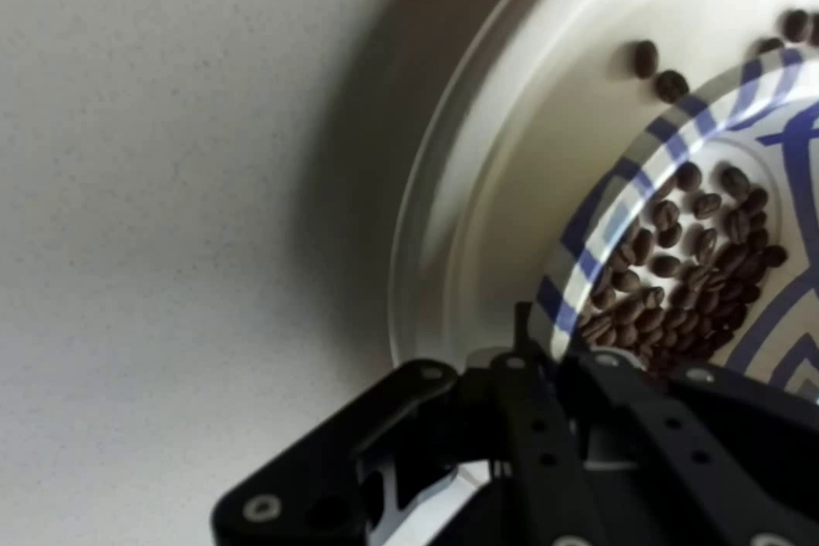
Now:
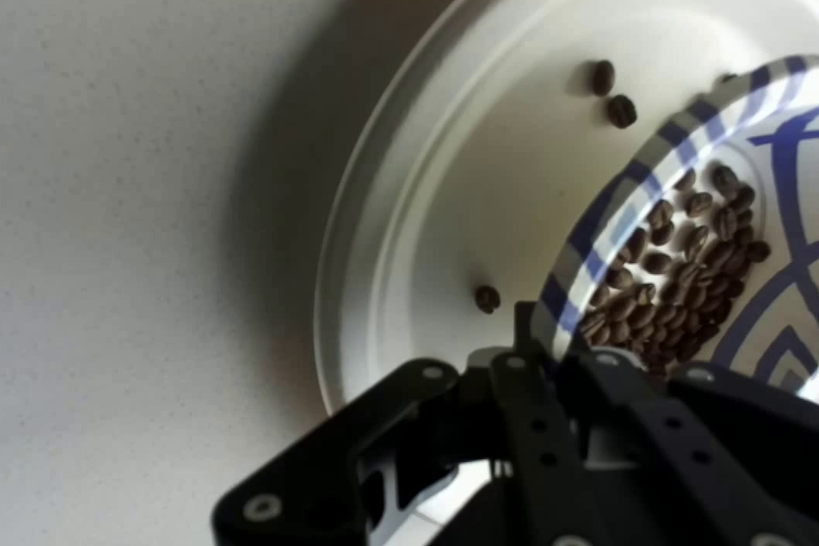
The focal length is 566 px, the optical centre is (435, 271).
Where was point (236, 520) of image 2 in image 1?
on the gripper
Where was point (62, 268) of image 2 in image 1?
out of view
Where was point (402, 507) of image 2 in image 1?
on the gripper
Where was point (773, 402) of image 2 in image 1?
on the gripper
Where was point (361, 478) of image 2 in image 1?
on the gripper
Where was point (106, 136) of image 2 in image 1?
out of view
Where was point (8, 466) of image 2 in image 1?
out of view
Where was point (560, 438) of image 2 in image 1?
on the gripper
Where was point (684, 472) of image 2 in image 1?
on the gripper
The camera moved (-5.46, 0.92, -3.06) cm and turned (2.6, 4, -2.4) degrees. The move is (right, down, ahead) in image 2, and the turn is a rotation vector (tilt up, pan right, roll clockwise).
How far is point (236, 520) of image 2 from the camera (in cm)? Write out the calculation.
In image 1: it moves with the camera, so can't triangulate
Depth by eye ≈ 8.2 cm
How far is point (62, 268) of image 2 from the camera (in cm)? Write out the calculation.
In image 1: out of view, so can't triangulate
Depth by eye ≈ 13.0 cm
